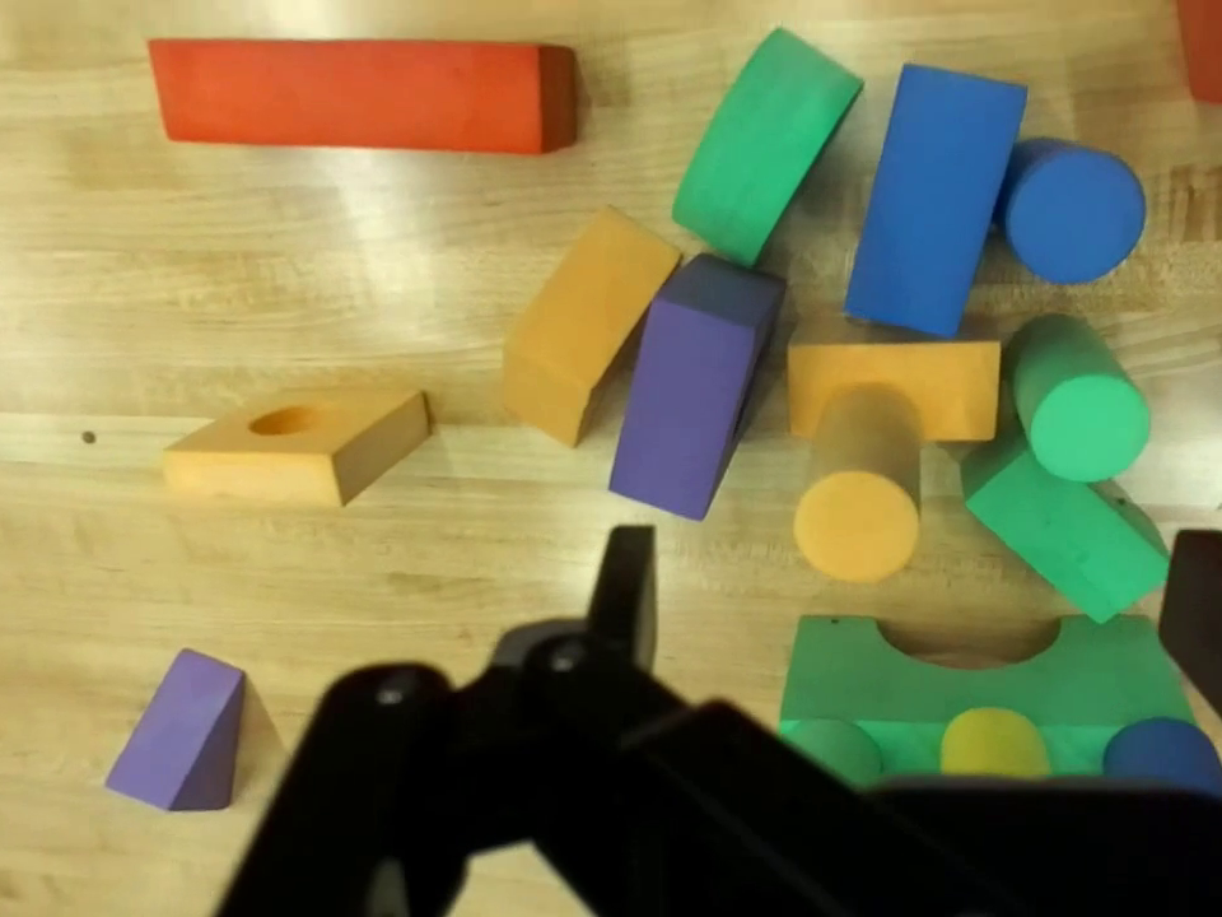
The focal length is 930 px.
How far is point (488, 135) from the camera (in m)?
0.332
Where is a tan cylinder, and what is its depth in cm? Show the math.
Pixel: (857, 524)
Endpoints: (808, 482), (918, 485)
Apparent span = sqrt((918 - 808)^2 + (485 - 482)^2) = 110 px
Real span: about 3.2 cm
Distance = focal length * real span / apparent span = 930 * 3.2 / 110 = 27.1 cm
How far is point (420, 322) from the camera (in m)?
0.403
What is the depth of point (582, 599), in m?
0.441
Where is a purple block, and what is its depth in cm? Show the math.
Pixel: (716, 307)
Endpoints: (637, 366), (745, 401)
Apparent span = sqrt((745 - 637)^2 + (401 - 366)^2) = 114 px
Real span: about 3.8 cm
Distance = focal length * real span / apparent span = 930 * 3.8 / 114 = 31.0 cm
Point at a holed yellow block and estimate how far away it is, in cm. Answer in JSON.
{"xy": [308, 443], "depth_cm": 35.8}
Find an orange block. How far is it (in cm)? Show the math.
Pixel: (471, 97)
Endpoints: (157, 86), (575, 100)
Apparent span = sqrt((575 - 157)^2 + (100 - 86)^2) = 418 px
Real span: about 15.3 cm
Distance = focal length * real span / apparent span = 930 * 15.3 / 418 = 34.0 cm
